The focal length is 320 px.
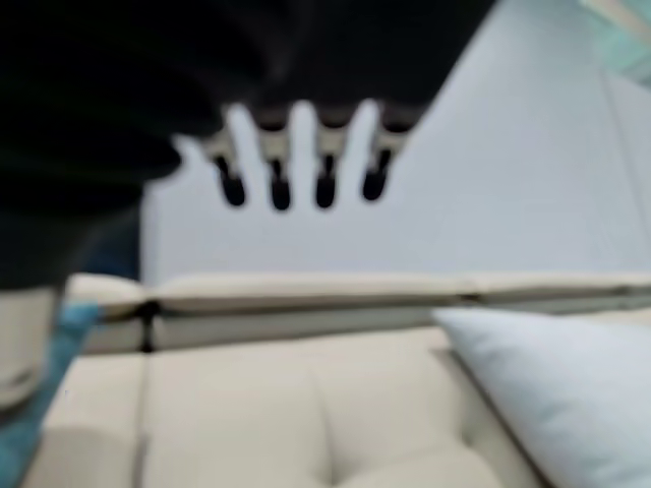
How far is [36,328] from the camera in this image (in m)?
0.15

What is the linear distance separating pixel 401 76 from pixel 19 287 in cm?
13.4

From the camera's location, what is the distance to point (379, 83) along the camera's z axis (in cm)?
7.4

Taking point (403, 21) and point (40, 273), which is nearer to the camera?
point (403, 21)

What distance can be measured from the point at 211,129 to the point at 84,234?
0.05m

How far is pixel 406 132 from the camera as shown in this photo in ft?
0.33

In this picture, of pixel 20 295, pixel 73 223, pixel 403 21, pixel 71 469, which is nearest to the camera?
pixel 403 21

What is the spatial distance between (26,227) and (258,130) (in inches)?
2.81

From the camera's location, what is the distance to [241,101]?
77 mm

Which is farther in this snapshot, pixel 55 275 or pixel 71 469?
pixel 71 469

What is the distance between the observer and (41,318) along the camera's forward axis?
0.15m

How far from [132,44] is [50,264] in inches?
3.04

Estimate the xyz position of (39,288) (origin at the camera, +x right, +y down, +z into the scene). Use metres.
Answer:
(-0.097, 0.010, 0.115)

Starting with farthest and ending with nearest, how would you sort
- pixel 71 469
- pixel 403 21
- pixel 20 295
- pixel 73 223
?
pixel 71 469 → pixel 20 295 → pixel 73 223 → pixel 403 21

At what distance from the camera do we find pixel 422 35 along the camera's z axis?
6.6cm

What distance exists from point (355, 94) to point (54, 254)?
0.337 ft

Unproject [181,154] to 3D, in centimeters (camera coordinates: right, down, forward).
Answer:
(-3.9, -3.2, 9.7)

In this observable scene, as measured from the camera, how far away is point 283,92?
7.5cm

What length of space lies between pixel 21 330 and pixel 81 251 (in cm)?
7.5

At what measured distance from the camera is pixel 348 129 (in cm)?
11.1

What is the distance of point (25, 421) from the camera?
0.586 feet

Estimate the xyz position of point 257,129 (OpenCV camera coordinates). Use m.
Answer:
(-0.016, -0.040, 0.099)
